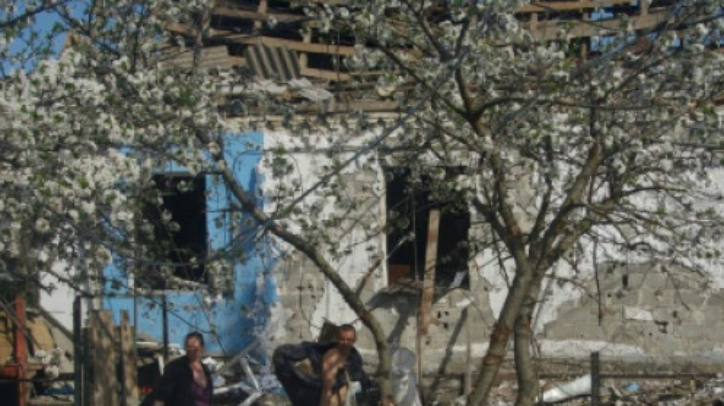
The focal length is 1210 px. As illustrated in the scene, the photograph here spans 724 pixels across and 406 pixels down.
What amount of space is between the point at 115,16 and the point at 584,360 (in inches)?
345

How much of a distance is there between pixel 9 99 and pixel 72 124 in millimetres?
440

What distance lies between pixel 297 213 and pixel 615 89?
192cm

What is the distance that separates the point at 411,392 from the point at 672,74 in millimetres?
5897

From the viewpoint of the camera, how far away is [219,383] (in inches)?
534

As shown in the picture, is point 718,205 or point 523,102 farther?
point 718,205

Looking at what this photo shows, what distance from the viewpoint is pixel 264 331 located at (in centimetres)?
1426

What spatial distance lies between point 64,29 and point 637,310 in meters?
9.21

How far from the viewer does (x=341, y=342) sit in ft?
32.8

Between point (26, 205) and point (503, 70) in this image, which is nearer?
point (26, 205)

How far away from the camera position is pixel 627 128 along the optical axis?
6786 mm

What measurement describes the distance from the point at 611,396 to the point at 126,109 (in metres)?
8.45

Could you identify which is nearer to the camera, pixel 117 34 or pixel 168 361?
pixel 117 34

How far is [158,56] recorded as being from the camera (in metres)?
7.39

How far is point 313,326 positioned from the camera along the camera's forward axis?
46.9ft

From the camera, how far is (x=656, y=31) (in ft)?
20.6

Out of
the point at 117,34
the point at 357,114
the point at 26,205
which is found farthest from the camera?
the point at 357,114

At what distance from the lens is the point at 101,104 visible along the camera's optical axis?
21.5ft

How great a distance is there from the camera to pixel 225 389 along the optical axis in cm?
1297

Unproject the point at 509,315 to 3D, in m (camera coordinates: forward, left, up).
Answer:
(6.23, -0.75, -0.57)

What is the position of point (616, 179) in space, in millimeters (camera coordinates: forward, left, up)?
(6840, -1418, 131)

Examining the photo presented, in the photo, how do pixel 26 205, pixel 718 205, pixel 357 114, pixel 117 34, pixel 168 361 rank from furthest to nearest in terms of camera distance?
1. pixel 718 205
2. pixel 168 361
3. pixel 357 114
4. pixel 117 34
5. pixel 26 205

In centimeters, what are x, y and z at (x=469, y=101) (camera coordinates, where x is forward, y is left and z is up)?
(610, -54, 51)
